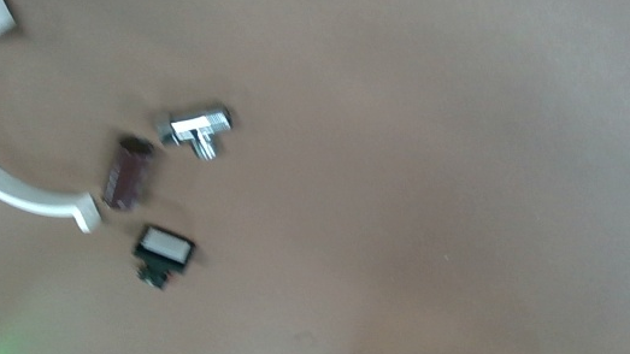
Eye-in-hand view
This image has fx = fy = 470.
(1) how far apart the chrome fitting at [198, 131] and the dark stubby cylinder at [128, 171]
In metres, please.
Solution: Approx. 0.070 m
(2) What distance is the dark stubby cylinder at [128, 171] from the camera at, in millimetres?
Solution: Approx. 388 mm
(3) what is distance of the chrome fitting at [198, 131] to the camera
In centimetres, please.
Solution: Approx. 37.8 cm
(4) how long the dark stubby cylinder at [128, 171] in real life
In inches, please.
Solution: Approx. 2.6 in
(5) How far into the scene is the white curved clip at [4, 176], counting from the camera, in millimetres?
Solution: Approx. 409 mm
